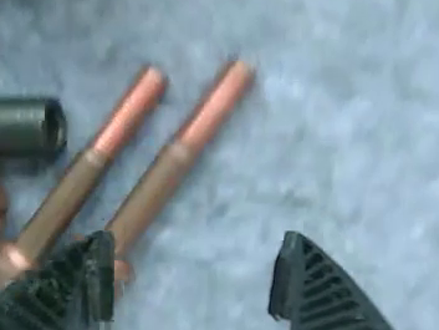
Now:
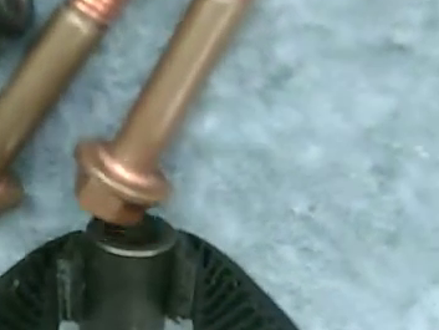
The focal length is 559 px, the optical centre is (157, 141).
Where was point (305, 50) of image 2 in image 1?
[237, 193]
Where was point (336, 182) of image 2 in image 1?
[260, 294]
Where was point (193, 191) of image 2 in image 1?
[156, 287]
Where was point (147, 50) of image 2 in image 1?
[133, 180]
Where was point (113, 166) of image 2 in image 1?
hidden
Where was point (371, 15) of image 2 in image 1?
[281, 175]
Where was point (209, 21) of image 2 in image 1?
[169, 164]
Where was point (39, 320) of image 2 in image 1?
on the gripper
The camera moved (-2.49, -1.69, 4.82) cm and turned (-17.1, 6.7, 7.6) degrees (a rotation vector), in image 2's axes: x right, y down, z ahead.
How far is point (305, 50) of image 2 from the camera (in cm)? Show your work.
Same point in image 1: (237, 193)
Lens distortion: small
Without the rotation = (237, 193) rotated by (17.1, -6.7, -7.6) degrees = (167, 18)
Parallax in x = 167 - 305 = -138 px
Pixels from centre = 167 - 157 = 10 px
Depth = (focal length · move right - pixels from centre · move ahead) / parallax = (559 · (-2.49) - 10 · 4.82) / (-138) = (-1391.91 - 48.2) / (-138) = -1440.11 / (-138) = 10.4 cm
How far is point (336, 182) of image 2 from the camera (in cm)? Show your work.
Same point in image 1: (260, 294)
Lens distortion: small
Without the rotation = (260, 294) rotated by (17.1, -6.7, -7.6) degrees = (199, 113)
Parallax in x = 199 - 336 = -137 px
Pixels from centre = 199 - 157 = 42 px
Depth = (focal length · move right - pixels from centre · move ahead) / parallax = (559 · (-2.49) - 42 · 4.82) / (-137) = (-1391.91 - 202.44) / (-137) = -1594.35 / (-137) = 11.6 cm
